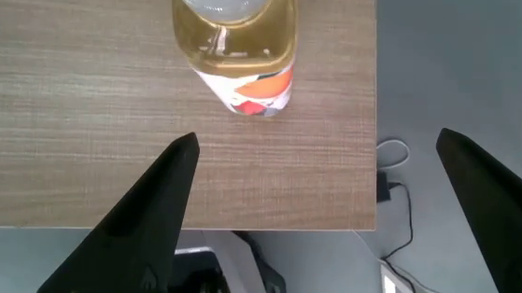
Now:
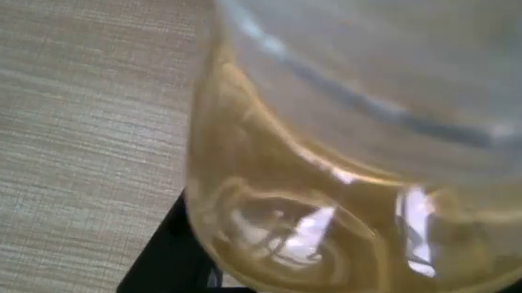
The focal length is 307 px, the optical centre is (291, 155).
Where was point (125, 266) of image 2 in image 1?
[121, 116]
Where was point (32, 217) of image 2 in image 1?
[51, 96]
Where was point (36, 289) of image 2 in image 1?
[69, 137]
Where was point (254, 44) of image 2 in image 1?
out of view
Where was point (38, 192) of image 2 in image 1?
[50, 80]
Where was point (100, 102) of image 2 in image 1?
[73, 12]
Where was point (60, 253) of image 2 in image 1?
[77, 114]
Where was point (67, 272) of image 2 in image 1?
[85, 124]
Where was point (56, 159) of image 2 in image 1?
[55, 56]
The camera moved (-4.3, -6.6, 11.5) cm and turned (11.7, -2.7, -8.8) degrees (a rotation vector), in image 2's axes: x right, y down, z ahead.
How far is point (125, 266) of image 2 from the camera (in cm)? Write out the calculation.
In image 1: (121, 116)
Lens distortion: small
Corrected for the turn = (121, 116) rotated by (-11.7, 2.7, 8.8) degrees = (144, 155)
Shift in y = 155 − 266 = -111 px
Pixels from centre = 155 − 155 = 0 px
Depth = (focal length × move down − pixels from centre × move ahead) / shift = (307 × (-6.6) − 0 × 11.5) / (-111) = (-2026.2 − 0) / (-111) = -2026.2 / (-111) = 18.3 cm
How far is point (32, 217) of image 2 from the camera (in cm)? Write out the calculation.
In image 1: (51, 96)
Lens distortion: small
Corrected for the turn = (51, 96) rotated by (-11.7, 2.7, 8.8) degrees = (86, 127)
Shift in y = 127 − 217 = -90 px
Pixels from centre = 127 − 155 = -28 px
Depth = (focal length × move down − pixels from centre × move ahead) / shift = (307 × (-6.6) − (-28) × 11.5) / (-90) = (-2026.2 − (-322)) / (-90) = -1704.2 / (-90) = 18.9 cm
